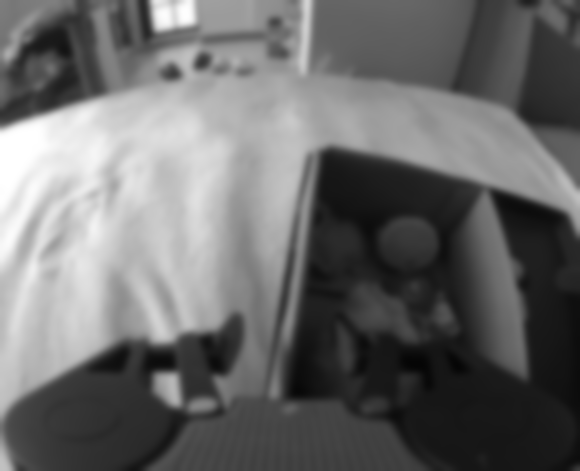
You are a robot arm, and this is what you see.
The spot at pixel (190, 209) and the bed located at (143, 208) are six centimetres apart.
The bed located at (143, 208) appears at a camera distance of thirty centimetres.
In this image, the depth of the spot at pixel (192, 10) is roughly two hundred five centimetres.
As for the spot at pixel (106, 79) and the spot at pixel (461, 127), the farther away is the spot at pixel (106, 79).
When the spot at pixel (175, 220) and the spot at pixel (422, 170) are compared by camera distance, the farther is the spot at pixel (175, 220).
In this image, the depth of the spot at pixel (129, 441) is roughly four centimetres.
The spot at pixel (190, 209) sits thirty centimetres from the camera.
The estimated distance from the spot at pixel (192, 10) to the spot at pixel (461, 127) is two hundred seventy-nine centimetres.
